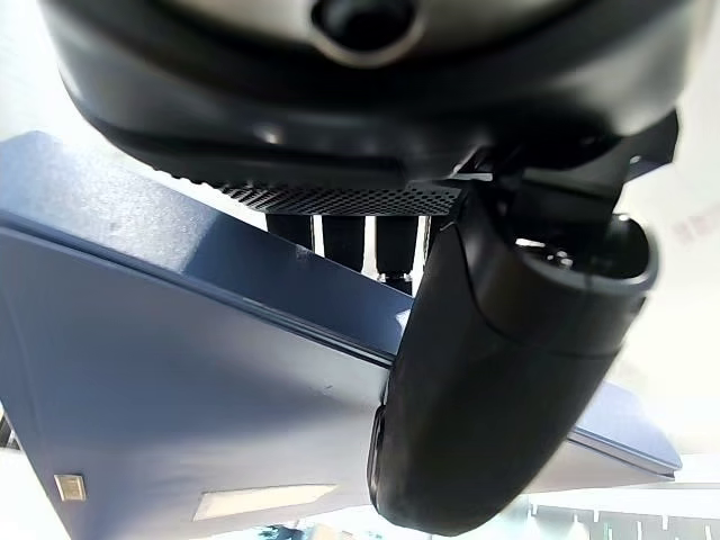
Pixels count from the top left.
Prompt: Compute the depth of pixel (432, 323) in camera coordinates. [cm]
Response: Approximately 6.4 centimetres.

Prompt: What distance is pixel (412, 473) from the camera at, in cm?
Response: Depth: 7.8 centimetres.

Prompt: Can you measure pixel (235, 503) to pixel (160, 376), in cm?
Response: Close to 12.0 centimetres.

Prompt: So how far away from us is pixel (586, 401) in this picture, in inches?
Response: Somewhere near 2.4 inches.

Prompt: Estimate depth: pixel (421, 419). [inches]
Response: Looks like 2.8 inches.

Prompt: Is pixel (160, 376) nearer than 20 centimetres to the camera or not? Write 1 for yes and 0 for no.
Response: 1

